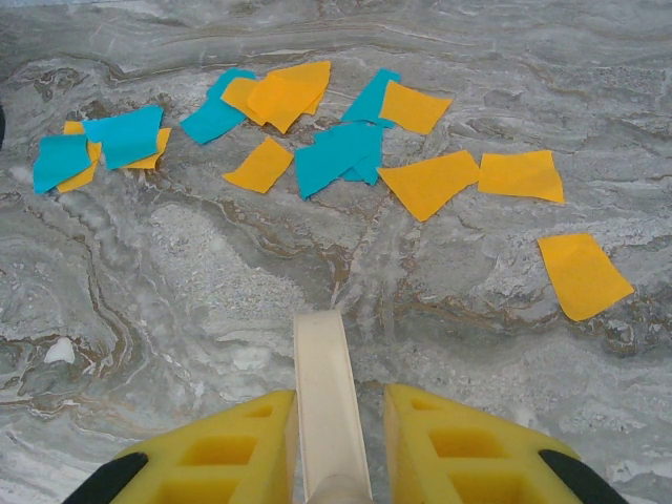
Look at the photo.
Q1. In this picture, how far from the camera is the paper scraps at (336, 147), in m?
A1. The paper scraps at (336, 147) sits 0.344 m from the camera.

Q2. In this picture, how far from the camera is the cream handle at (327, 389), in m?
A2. The cream handle at (327, 389) sits 0.150 m from the camera.

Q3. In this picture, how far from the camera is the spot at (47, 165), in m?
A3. The spot at (47, 165) sits 0.353 m from the camera.

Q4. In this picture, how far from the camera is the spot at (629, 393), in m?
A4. The spot at (629, 393) sits 0.241 m from the camera.

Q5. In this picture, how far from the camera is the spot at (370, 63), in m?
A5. The spot at (370, 63) sits 0.392 m from the camera.

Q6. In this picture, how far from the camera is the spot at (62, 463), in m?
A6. The spot at (62, 463) sits 0.245 m from the camera.

